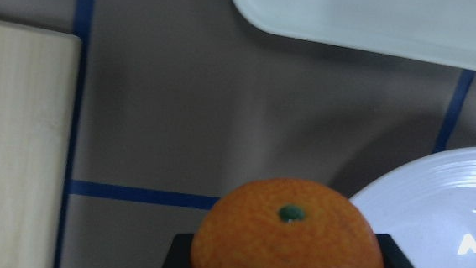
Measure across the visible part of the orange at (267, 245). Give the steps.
Real span ≈ 5.9 cm
Endpoints: (192, 245), (378, 245)
Apparent span = 378 - 192 = 186 px
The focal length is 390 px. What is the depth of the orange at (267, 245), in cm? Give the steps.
Depth = focal length · real span / apparent span = 390 · 5.9 / 186 = 12.4 cm
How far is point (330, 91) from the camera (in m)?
0.242
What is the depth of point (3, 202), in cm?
22.6
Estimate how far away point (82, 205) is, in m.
0.244
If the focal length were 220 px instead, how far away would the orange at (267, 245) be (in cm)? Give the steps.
Depth = focal length · real span / apparent span = 220 · 5.9 / 186 = 7.0 cm
